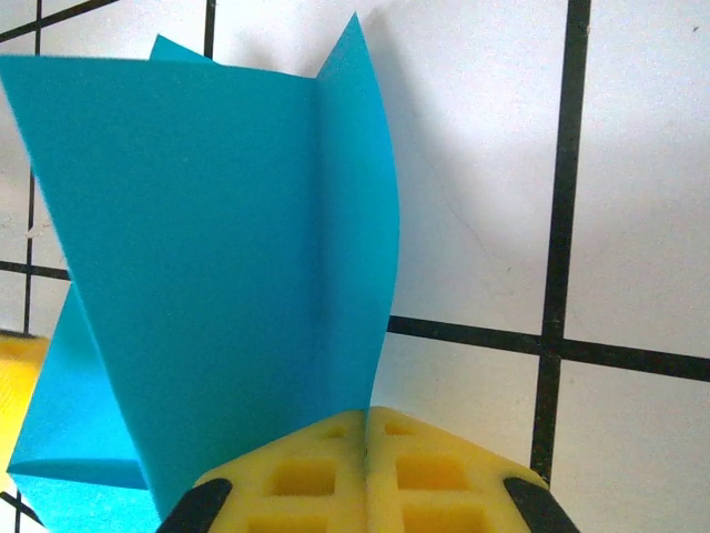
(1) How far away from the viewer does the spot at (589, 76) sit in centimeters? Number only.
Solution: 8.2
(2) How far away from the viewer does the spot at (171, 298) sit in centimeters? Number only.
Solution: 6.9
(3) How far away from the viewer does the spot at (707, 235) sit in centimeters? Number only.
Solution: 7.3
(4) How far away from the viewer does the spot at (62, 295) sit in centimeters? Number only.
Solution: 16.9
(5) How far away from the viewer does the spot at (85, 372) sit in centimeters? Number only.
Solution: 11.5
